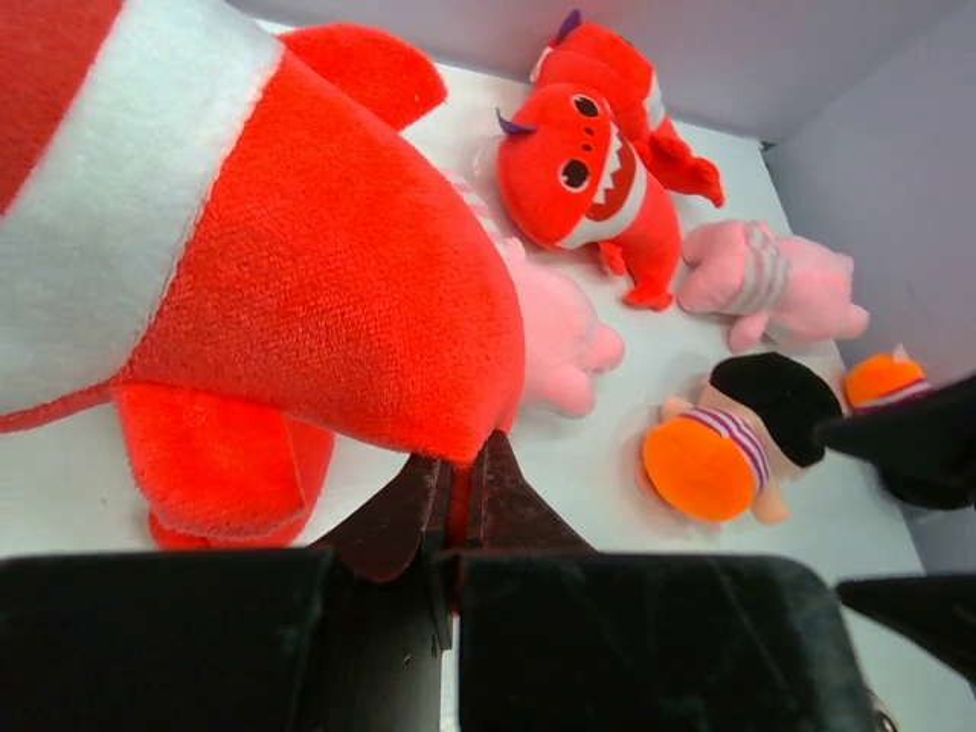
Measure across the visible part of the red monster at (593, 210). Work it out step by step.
True span ≈ 21.2 cm
Endpoints: (524, 105), (657, 308)
Apparent span = √((657 − 524)² + (308 − 105)²) = 243 px
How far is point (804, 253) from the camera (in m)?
0.58
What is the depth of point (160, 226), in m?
0.10
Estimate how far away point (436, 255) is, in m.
0.12
